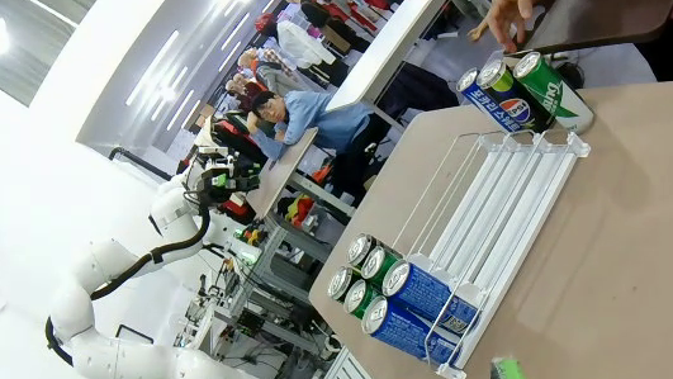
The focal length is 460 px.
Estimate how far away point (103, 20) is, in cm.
338.9
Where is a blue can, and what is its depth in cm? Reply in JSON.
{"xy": [408, 284], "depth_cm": 55.9}
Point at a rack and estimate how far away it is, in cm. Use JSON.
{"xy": [478, 233], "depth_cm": 72.2}
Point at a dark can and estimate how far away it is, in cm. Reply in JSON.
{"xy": [494, 80], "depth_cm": 65.4}
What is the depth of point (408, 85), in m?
2.766
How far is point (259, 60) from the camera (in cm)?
490.7
